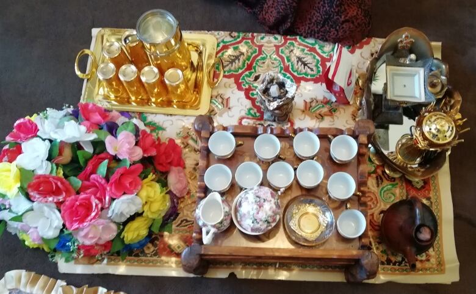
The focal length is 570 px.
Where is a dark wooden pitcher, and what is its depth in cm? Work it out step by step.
Position in the image: (409, 229)
Endpoints: (404, 199), (415, 269)
Span in the image = √((415 − 404)² + (269 − 199)²) = 71 px
Physical span ≈ 16.6 cm
Depth = focal length × physical span ÷ span in the image = 570 × 16.6 ÷ 71 = 133.3 cm
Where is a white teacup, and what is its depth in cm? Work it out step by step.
Position in the image: (222, 144)
Endpoints: (211, 135), (232, 153)
Span in the image = √((232 − 211)² + (153 − 135)²) = 28 px
Physical span ≈ 6.7 cm
Depth = focal length × physical span ÷ span in the image = 570 × 6.7 ÷ 28 = 136.4 cm
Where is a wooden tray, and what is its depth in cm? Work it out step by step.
Position in the image: (277, 235)
Endpoints: (196, 200), (365, 211)
Span in the image = √((365 − 196)² + (211 − 200)²) = 169 px
Physical span ≈ 38.8 cm
Depth = focal length × physical span ÷ span in the image = 570 × 38.8 ÷ 169 = 130.9 cm
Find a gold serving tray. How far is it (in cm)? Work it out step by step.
Position in the image: (195, 79)
Endpoints: (86, 80), (213, 67)
Span in the image = √((213 − 86)² + (80 − 67)²) = 128 px
Physical span ≈ 36.5 cm
Depth = focal length × physical span ÷ span in the image = 570 × 36.5 ÷ 128 = 162.5 cm
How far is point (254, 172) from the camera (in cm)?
137.9
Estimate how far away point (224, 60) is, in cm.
166.9
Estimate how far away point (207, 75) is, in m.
1.636
